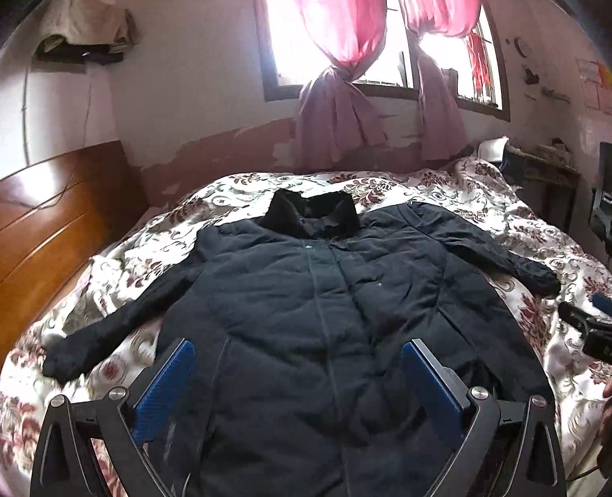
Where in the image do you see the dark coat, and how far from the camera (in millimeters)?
[323, 312], 332 millimeters

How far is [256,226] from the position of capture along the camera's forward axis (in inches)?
22.14

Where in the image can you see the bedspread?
[402,186]

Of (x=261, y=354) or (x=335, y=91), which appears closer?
(x=261, y=354)

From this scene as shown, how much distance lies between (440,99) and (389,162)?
0.546 metres

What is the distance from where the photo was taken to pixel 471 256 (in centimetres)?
39.4

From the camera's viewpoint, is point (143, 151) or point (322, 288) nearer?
point (322, 288)

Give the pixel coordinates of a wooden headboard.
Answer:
(40, 239)

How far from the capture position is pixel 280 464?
155mm

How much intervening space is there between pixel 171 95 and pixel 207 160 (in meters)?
0.479

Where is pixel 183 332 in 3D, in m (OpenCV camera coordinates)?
(-0.165, 0.111, 0.293)

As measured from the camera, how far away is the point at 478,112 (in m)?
1.204

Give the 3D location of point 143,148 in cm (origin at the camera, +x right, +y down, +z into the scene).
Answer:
(-96.1, -62.1, 118.1)

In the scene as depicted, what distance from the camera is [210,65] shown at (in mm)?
1041

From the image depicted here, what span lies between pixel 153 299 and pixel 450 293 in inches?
18.83

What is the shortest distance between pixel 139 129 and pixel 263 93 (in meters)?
0.768

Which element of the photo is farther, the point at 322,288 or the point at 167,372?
the point at 322,288

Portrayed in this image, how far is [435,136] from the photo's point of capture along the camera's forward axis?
1.235m

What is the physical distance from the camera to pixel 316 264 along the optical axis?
44.7 cm

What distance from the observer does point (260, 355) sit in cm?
26.5
